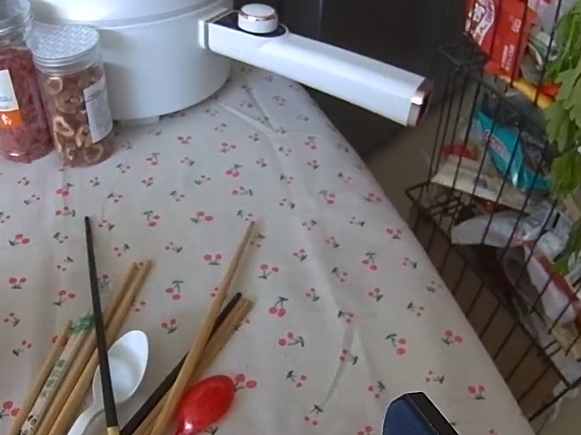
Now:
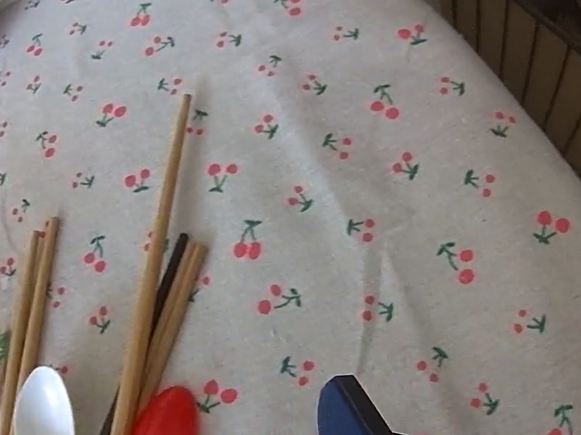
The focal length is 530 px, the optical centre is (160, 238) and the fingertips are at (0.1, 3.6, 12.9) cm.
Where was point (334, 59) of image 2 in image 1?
[346, 233]
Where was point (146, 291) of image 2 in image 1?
[210, 316]
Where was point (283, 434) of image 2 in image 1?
[282, 410]
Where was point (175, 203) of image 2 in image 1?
[235, 277]
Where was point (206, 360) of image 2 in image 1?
[239, 362]
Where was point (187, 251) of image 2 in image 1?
[239, 303]
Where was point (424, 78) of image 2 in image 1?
[395, 256]
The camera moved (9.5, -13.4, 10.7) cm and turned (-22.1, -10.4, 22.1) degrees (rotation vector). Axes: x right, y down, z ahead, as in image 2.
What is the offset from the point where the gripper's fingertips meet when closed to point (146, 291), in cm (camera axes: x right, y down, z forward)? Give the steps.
Match in image 1: (210, 316)
Lens distortion: small
With the camera's turn undone = (210, 316) rotated by (22.1, 10.4, -22.1) degrees = (298, 66)
Parallax in y = 66 − 291 = -225 px
Pixels from centre = 66 − 238 = -172 px
Depth = (focal length × move down − pixels from centre × move ahead) ÷ parallax = (530 × (-13.4) − (-172) × 10.7) ÷ (-225) = (-7102 − (-1840.4)) ÷ (-225) = -5261.6 ÷ (-225) = 23.4 cm
Right of the camera = (x − centre x) × depth ÷ focal length = (146 − 160) × 23.4 ÷ 530 = -0.6 cm
Down from the camera = (y − centre y) × depth ÷ focal length = (291 − 238) × 23.4 ÷ 530 = 2.3 cm
From the fingertips = (right, down, depth) − fingertips = (-0.6, 2.3, 23.4) − (0.1, 3.6, 12.9) = (-0.7, -1.3, 10.5) cm
Between the fingers? no
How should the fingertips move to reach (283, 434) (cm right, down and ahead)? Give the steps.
Match in image 1: (282, 410)
Lens distortion: large, but it mostly cancels out here
With the camera's turn undone = (282, 410) rotated by (22.1, 10.4, -22.1) degrees = (401, 129)
Parallax in y = 129 − 434 = -305 px
Pixels from centre = 129 − 238 = -109 px
Depth = (focal length × move down − pixels from centre × move ahead) ÷ parallax = (530 × (-13.4) − (-109) × 10.7) ÷ (-305) = (-7102 − (-1166.3)) ÷ (-305) = -5935.7 ÷ (-305) = 19.5 cm
Right of the camera ≈ 4.8 cm
Down from the camera ≈ 7.7 cm
From the fingertips = (right, down, depth) − fingertips = (4.8, 7.7, 19.5) − (0.1, 3.6, 12.9) = (4.7, 4.1, 6.6) cm
Between the fingers? no
